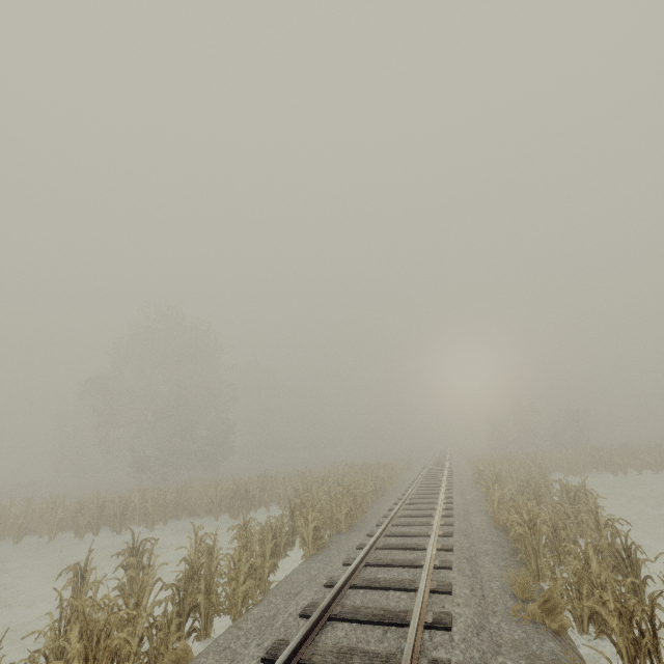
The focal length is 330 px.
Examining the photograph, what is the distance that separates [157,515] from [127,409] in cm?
2055

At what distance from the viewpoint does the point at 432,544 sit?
8195 mm

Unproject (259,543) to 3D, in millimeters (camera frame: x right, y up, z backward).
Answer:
(-2158, -6320, -9938)

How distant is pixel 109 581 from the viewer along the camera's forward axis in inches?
420

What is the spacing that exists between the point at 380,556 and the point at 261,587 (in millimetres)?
3029

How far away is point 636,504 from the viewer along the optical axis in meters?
15.7

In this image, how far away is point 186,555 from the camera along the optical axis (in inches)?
498

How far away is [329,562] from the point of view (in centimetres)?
859

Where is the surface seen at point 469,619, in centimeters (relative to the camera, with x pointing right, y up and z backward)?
(217, -455, -525)

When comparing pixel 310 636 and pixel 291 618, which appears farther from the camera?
pixel 291 618

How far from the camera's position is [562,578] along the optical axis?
6.18 metres

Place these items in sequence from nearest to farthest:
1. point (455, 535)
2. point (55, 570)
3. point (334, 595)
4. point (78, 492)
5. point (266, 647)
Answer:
point (266, 647)
point (334, 595)
point (455, 535)
point (55, 570)
point (78, 492)

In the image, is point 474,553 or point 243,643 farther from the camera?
point 474,553

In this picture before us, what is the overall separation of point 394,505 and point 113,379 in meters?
31.9

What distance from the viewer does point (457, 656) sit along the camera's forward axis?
4.38m

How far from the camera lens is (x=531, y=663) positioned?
4367 millimetres

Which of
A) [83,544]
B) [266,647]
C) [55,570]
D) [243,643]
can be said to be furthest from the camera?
[83,544]

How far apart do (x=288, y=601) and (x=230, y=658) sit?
1872 millimetres

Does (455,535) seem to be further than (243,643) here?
Yes

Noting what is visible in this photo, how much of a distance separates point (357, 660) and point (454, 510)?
31.2ft

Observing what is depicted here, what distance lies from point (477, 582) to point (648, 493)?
18054 mm
